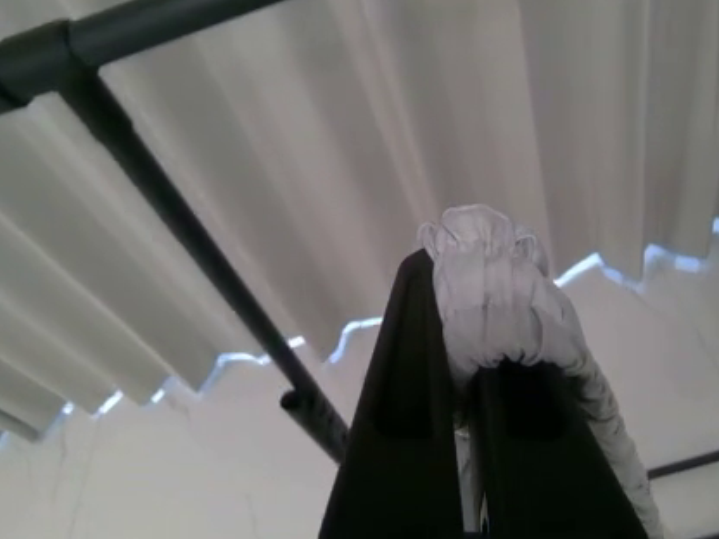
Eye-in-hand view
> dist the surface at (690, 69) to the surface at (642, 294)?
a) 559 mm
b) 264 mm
a
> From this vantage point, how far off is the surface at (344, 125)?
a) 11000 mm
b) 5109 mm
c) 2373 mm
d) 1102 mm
d
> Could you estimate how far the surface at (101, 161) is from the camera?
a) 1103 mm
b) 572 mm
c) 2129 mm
a
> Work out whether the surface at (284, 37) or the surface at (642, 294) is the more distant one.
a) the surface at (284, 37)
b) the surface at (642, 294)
b
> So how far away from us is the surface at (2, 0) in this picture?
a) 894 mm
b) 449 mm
a
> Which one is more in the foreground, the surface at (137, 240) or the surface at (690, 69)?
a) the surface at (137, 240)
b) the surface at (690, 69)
b
